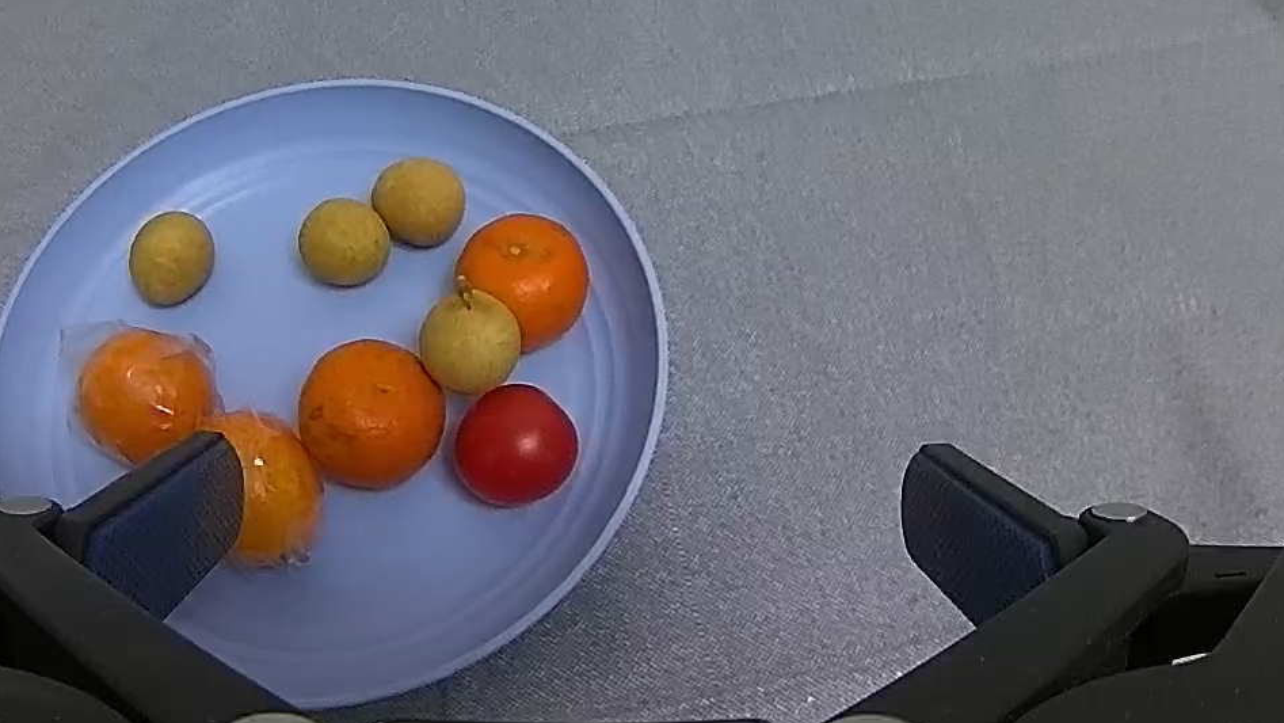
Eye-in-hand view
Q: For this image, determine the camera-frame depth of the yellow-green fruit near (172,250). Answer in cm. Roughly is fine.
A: 29 cm.
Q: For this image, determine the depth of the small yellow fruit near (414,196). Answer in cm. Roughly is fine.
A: 30 cm.
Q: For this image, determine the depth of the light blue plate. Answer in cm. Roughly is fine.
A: 25 cm.
